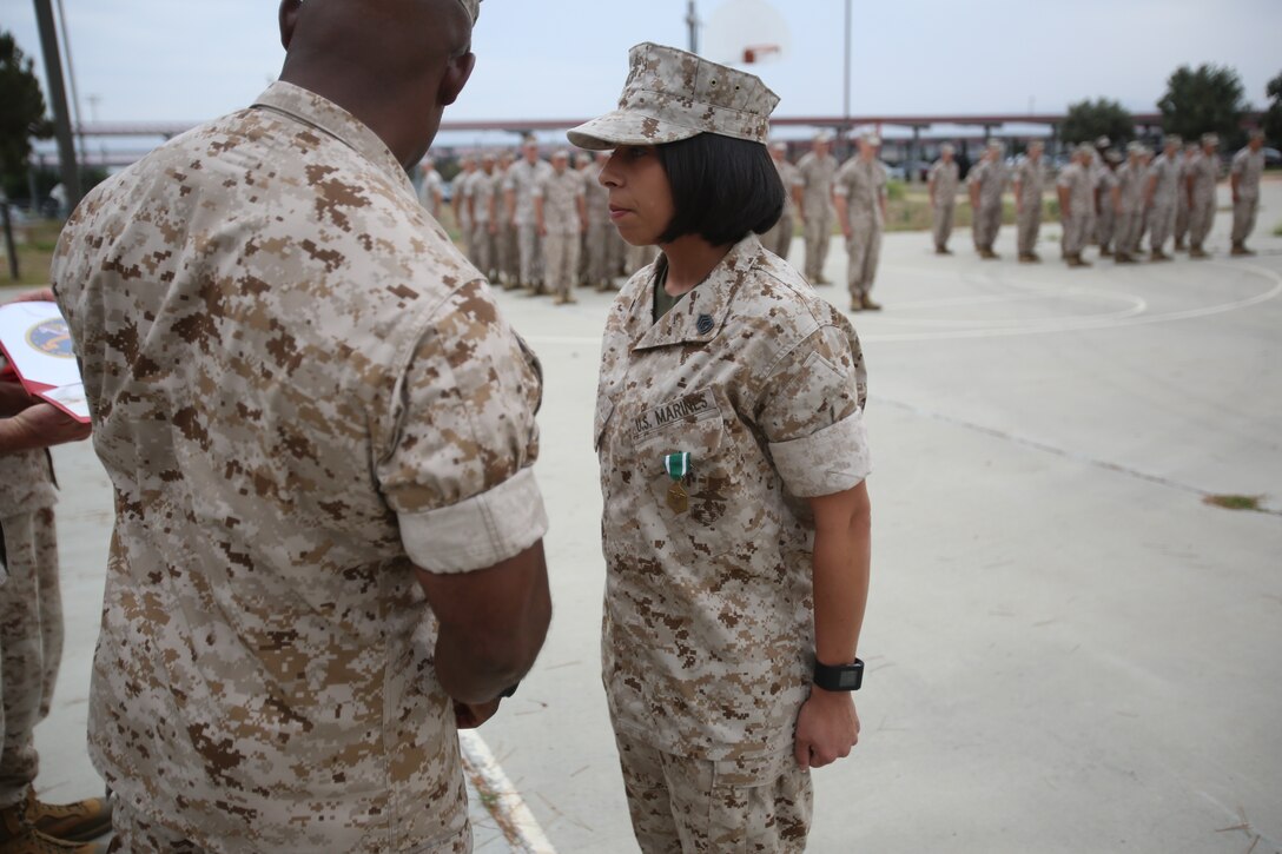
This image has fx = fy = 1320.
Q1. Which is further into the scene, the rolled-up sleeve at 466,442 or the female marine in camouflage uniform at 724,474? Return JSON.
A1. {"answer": "female marine in camouflage uniform"}

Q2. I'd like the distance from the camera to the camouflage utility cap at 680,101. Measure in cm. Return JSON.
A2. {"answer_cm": 175.4}

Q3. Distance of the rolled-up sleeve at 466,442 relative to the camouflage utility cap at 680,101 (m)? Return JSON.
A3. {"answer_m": 0.675}

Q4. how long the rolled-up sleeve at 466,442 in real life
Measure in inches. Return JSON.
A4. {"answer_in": 11.2}

